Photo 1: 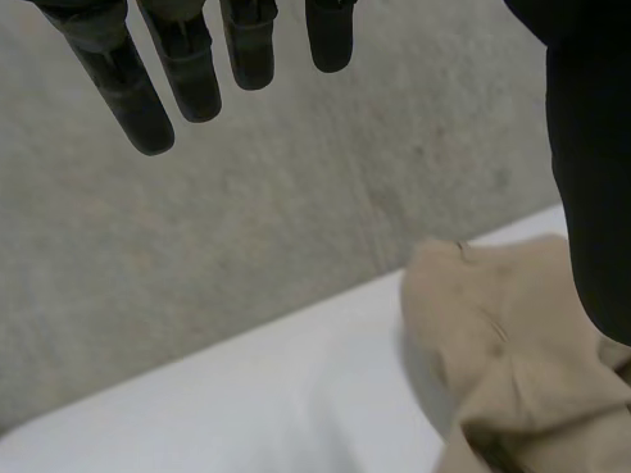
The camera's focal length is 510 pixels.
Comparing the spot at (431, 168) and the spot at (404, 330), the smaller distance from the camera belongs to the spot at (404, 330).
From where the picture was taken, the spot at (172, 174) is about 0.646 meters away.
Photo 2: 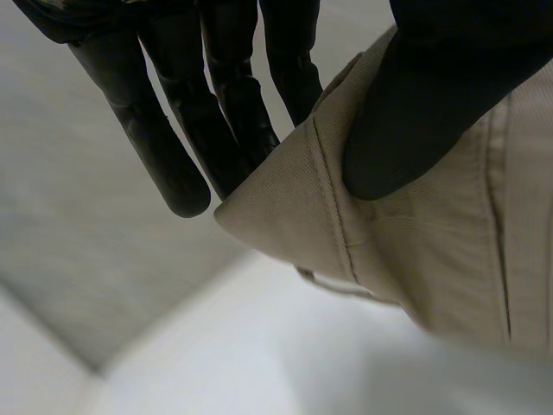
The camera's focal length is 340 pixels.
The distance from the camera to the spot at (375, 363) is 0.280 meters.
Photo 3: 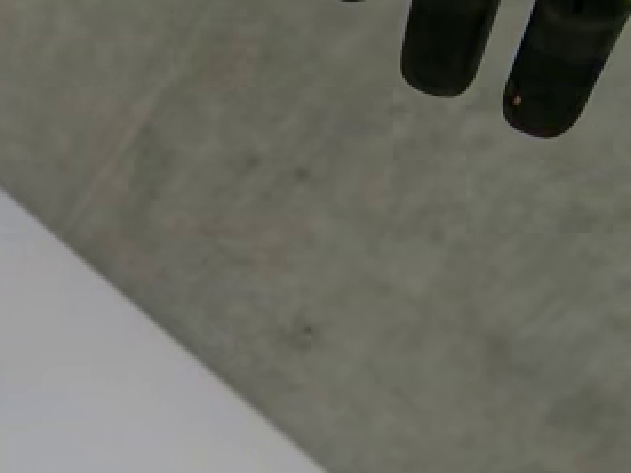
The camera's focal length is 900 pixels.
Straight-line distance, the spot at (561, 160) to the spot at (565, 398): 0.163 meters.
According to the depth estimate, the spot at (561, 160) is 0.645 meters from the camera.
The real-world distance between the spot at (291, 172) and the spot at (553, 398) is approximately 0.247 meters.
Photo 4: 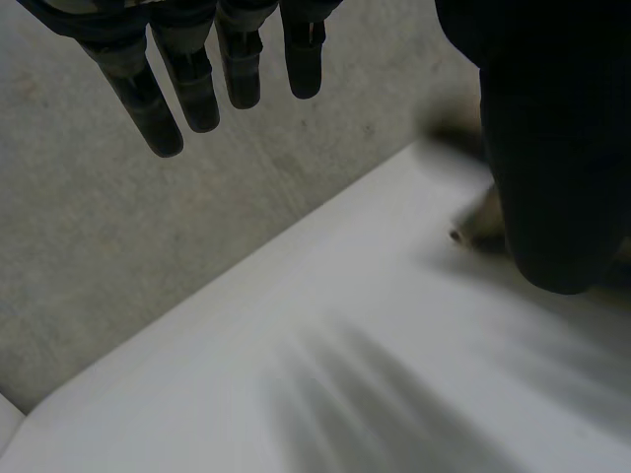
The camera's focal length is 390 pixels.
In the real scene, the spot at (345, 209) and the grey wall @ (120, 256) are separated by 0.386 meters, point to point.
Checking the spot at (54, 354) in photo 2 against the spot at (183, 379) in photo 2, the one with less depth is the spot at (183, 379) in photo 2.
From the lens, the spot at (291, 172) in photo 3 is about 0.690 meters away.
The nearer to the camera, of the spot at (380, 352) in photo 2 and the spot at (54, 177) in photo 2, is the spot at (380, 352) in photo 2.
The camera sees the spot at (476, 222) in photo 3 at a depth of 0.661 meters.
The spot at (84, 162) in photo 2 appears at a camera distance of 0.566 meters.
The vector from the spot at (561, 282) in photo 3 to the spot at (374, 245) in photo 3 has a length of 0.130 meters.
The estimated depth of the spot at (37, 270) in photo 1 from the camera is 0.634 meters.
